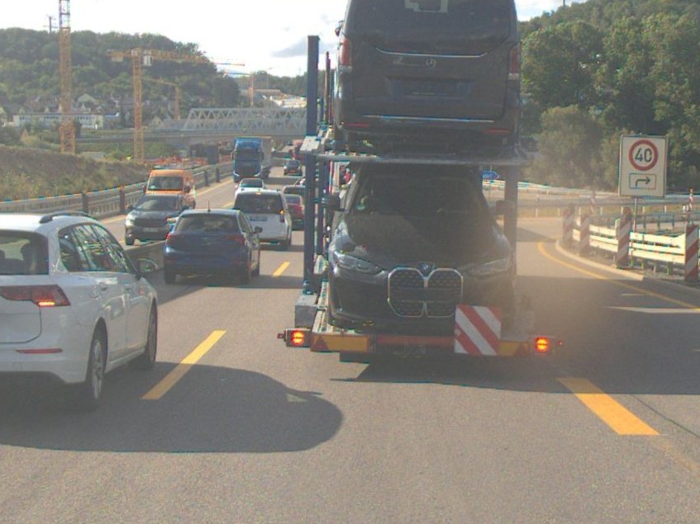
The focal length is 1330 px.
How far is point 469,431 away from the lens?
378 inches

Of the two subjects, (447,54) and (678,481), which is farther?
(447,54)

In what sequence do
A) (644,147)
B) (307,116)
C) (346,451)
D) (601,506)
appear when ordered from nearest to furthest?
(601,506) < (346,451) < (307,116) < (644,147)

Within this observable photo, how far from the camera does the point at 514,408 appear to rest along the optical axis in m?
10.8

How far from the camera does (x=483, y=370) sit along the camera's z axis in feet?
41.7

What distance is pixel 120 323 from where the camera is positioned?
36.2ft

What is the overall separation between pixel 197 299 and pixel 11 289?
44.3 feet

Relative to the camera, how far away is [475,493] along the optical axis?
7.50 metres

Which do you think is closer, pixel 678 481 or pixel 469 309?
pixel 678 481

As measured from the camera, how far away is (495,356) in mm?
12266

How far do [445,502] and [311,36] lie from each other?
9282 mm

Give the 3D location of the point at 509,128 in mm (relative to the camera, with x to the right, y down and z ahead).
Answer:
(1545, -1234, 12855)

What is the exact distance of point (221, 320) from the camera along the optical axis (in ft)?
61.2

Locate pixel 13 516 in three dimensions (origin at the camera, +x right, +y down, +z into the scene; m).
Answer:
(-1.71, 1.24, 6.93)

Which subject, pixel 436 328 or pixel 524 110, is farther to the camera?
pixel 524 110

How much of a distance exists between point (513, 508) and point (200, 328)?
10756 millimetres

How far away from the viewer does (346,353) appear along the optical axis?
12609 millimetres

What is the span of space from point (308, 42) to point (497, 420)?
21.9 feet

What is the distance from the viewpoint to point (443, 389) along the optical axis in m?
11.9

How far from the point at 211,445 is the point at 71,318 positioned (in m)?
1.35

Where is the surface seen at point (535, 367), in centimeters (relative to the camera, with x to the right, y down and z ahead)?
(185, 101, 1330)

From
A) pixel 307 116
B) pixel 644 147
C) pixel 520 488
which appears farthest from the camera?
pixel 644 147

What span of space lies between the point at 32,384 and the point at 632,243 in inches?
1011
